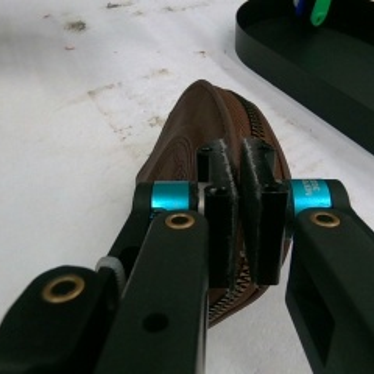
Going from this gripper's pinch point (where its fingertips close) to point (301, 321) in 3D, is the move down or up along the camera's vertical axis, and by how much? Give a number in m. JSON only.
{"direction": "down", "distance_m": 0.024}

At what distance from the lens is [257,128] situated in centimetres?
11.5

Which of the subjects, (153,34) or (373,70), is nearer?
(373,70)

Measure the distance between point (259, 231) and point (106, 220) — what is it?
13.7 centimetres

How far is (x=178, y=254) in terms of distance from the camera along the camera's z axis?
0.205 feet

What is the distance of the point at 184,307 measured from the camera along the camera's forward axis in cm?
5.1

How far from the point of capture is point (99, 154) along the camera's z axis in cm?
24.1

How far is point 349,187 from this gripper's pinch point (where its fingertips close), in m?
0.132

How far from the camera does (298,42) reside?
34.2 centimetres

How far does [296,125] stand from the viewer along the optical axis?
0.253m

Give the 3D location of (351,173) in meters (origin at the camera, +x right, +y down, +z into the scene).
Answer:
(0.109, -0.009, 0.217)

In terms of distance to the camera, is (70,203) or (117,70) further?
(117,70)

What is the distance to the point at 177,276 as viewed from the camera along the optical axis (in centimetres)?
5.7

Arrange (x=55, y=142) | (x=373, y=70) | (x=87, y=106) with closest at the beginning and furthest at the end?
1. (x=55, y=142)
2. (x=87, y=106)
3. (x=373, y=70)

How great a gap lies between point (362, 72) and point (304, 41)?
74mm

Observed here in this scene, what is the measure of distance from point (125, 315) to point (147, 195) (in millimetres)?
43

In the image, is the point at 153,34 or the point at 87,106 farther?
the point at 153,34

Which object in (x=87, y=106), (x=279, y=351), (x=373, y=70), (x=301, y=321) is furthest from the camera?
(x=373, y=70)

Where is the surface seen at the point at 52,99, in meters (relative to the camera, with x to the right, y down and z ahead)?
(-0.113, -0.074, 0.292)

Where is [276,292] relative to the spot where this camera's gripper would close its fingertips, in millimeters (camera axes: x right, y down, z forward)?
(30, 46, 55)

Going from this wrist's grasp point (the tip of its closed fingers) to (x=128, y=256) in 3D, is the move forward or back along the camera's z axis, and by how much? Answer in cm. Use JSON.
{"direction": "back", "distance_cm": 3.5}

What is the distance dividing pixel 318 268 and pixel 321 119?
8.72 inches

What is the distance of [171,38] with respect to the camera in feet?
1.182

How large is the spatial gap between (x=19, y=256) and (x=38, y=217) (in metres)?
0.026

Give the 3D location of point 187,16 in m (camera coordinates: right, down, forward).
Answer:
(0.001, -0.202, 0.399)

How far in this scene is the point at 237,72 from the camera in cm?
30.8

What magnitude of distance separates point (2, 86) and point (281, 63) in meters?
0.243
